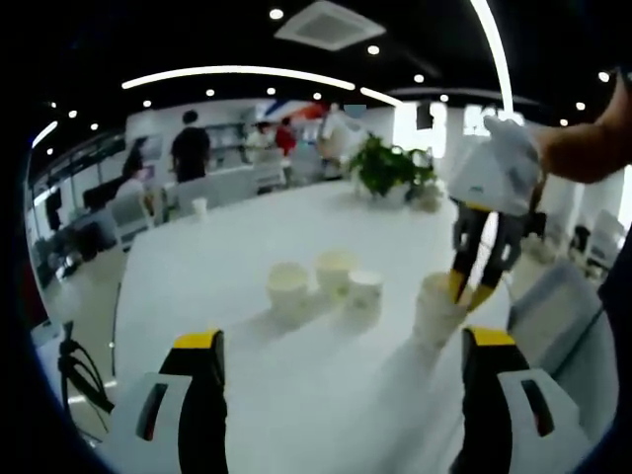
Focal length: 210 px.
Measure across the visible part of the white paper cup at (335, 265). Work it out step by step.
True size: about 8.1 cm
Opposite edges: (326, 293), (341, 249)
Size in the image = sqrt((341 - 326)^2 + (293 - 249)^2) = 46 px
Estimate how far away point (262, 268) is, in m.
0.47
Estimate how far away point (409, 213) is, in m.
0.83
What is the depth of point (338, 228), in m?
0.68
